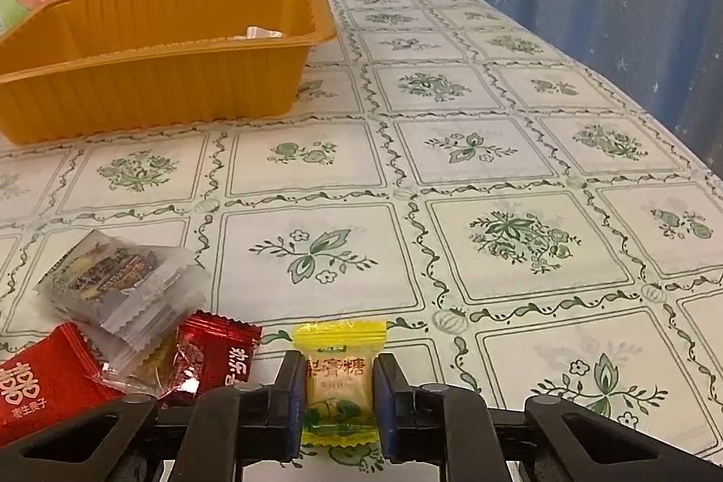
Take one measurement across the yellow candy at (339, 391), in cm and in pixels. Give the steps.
Physical size ≈ 3.8 cm
Endpoints: (339, 321), (339, 446)
Apparent size = 446 − 321 = 125 px
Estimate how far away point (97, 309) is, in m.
0.16
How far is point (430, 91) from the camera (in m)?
0.36
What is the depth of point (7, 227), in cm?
24.7
